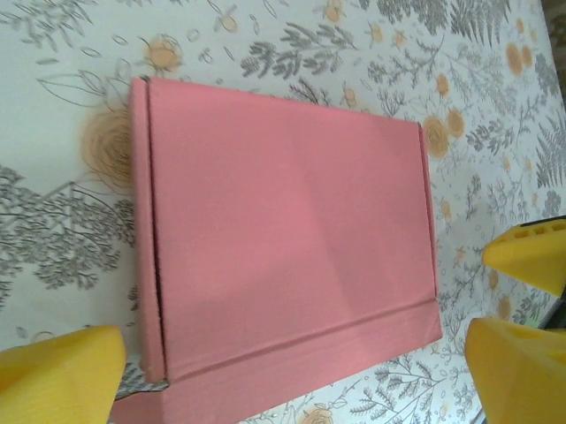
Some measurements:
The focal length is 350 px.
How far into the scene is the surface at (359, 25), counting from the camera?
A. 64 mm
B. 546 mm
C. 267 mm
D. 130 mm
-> C
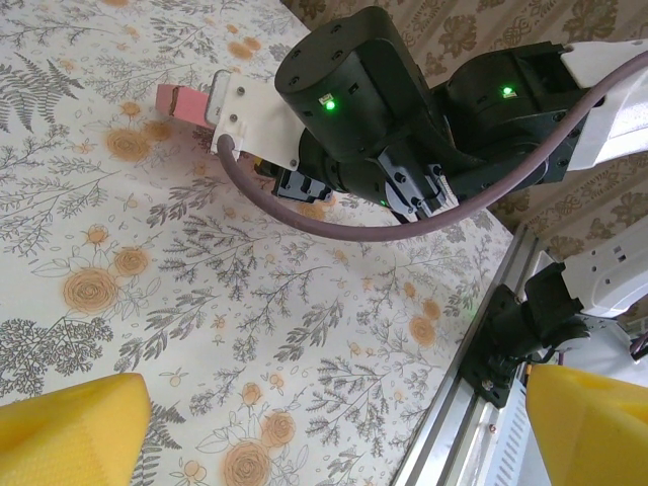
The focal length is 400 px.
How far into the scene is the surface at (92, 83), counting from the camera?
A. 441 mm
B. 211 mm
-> A
